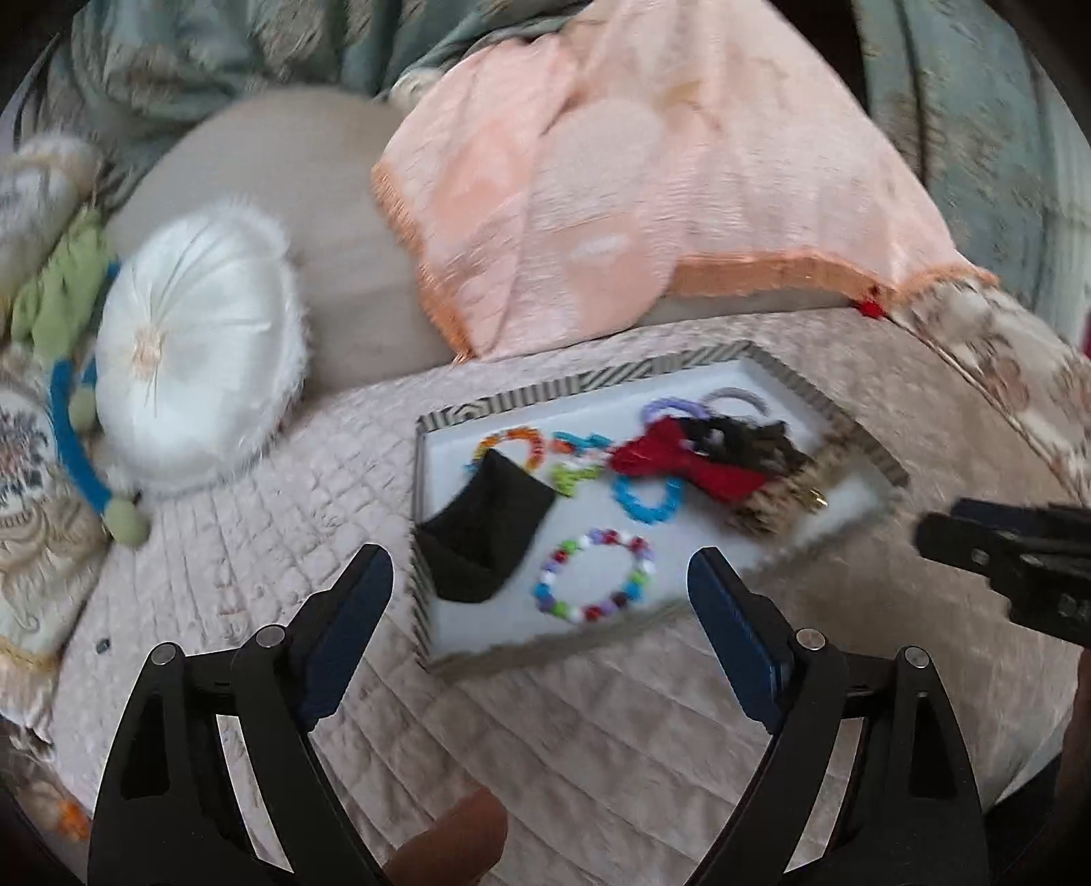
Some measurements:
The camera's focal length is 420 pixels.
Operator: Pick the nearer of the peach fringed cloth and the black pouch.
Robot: black pouch
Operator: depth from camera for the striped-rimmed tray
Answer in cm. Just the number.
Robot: 36.6
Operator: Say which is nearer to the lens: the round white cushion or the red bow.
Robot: red bow
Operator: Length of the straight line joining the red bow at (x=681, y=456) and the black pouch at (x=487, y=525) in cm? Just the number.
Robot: 13.6
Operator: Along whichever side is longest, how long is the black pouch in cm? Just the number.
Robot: 9.4
